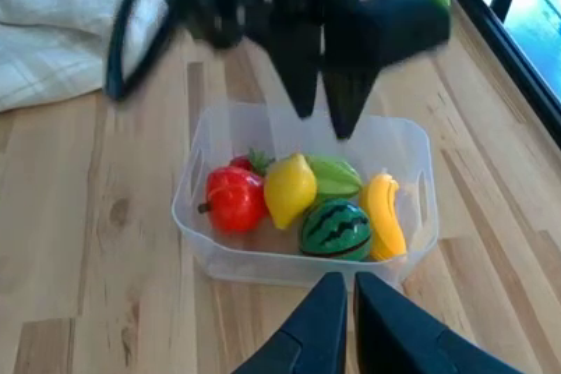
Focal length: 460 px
Operator: Of the two ends of the x-interval covering the red pepper at column 236, row 210 and the watermelon, which, right or left, is set by the red pepper at column 236, row 210?
Robot: left
Operator: To start with the rightmost of the two items in the image, which should the arm pick up, the red pepper at column 236, row 210 or the watermelon?
Robot: the watermelon
